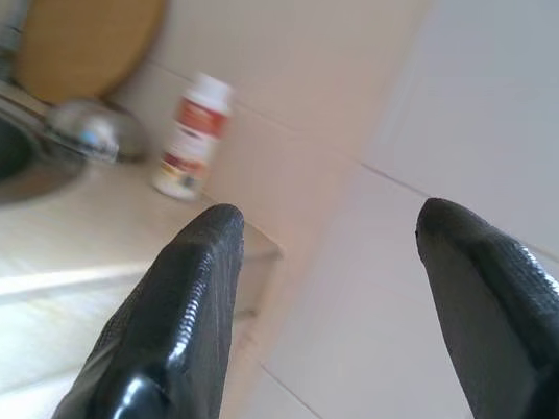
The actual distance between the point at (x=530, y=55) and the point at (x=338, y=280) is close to 0.259 meters.
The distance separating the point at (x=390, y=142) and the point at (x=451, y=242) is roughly 0.329 meters.
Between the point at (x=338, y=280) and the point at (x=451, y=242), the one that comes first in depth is the point at (x=451, y=242).
